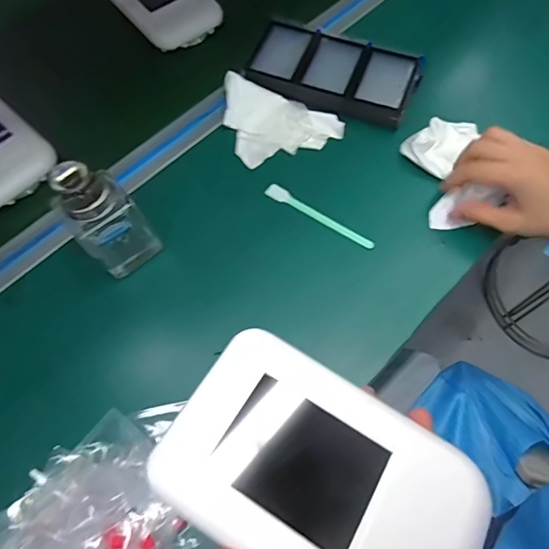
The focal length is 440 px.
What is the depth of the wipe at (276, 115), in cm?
48.0
